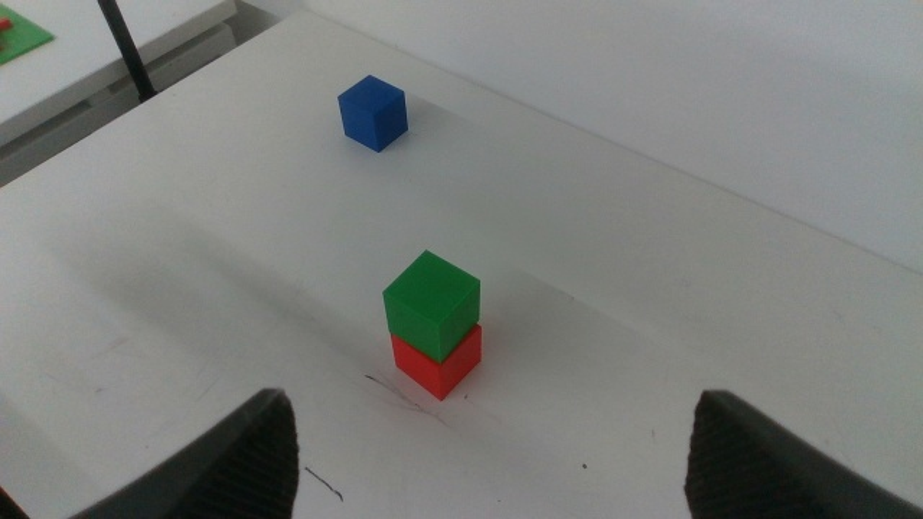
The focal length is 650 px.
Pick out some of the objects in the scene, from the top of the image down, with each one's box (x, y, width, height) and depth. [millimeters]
- blue cube: [337, 75, 71, 76], 659 mm
- green cube: [384, 251, 96, 112], 444 mm
- red cube: [391, 324, 91, 77], 491 mm

